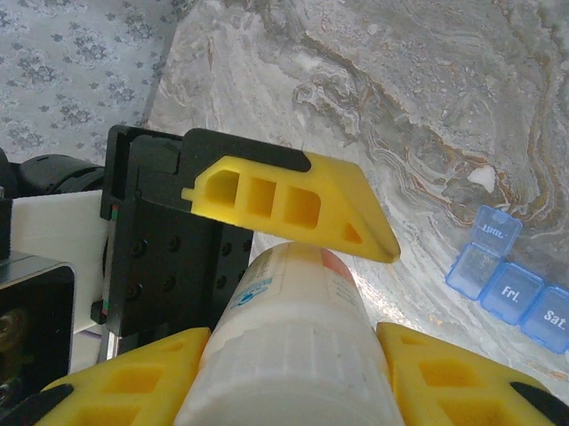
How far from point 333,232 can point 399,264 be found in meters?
0.248

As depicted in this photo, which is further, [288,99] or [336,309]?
[288,99]

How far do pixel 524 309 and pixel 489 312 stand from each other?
0.036 meters

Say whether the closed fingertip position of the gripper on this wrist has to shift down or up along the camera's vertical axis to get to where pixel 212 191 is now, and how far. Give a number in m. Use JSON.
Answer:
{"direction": "up", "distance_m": 0.042}

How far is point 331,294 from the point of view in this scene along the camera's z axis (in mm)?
84

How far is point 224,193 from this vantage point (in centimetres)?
10.6

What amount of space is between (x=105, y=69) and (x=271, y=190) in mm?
625

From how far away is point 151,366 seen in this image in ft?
0.232

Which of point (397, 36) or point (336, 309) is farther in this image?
point (397, 36)

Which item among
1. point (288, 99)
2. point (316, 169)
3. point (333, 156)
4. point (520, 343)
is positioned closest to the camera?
point (316, 169)

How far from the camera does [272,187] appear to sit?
0.334 ft

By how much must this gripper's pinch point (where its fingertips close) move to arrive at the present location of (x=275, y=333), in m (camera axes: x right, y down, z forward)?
(-0.003, -0.012, -0.026)

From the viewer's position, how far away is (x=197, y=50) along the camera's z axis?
526 mm

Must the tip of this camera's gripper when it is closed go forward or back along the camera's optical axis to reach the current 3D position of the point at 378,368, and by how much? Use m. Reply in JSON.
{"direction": "back", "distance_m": 0.026}

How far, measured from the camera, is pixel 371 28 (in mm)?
339

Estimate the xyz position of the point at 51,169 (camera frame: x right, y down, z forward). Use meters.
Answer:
(-0.119, -0.023, 0.174)

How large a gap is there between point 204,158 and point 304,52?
13.32 inches

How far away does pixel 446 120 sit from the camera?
29.4 cm

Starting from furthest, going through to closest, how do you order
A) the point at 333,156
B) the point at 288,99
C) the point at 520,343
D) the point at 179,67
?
the point at 179,67 > the point at 288,99 > the point at 333,156 > the point at 520,343

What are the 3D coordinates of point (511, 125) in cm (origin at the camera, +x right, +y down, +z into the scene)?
(17.3, -6.7, 26.3)

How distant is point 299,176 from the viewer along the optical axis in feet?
0.318

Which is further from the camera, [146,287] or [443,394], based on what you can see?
[146,287]

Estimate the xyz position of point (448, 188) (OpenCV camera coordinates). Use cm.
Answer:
(13.8, -2.1, 29.3)

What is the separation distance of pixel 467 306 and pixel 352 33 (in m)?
0.282

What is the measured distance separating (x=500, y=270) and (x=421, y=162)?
11.0 cm

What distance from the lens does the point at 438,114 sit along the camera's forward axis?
29.8cm

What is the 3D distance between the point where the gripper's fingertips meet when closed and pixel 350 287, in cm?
2.3
